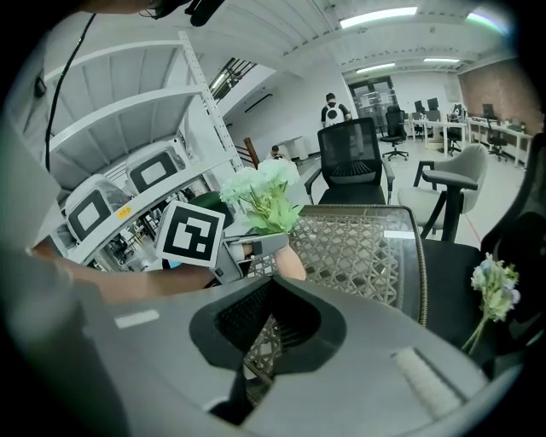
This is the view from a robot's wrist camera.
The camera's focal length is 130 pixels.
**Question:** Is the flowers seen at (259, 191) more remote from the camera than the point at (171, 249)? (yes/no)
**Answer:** yes

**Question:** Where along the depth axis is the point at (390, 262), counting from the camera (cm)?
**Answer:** 23.8 centimetres

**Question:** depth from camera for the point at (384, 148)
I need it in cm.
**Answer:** 260.2 centimetres

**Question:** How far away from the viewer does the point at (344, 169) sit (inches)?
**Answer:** 37.4 inches

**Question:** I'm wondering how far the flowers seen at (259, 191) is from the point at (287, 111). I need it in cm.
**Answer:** 441.4 centimetres

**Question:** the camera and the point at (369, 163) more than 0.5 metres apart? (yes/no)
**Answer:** yes

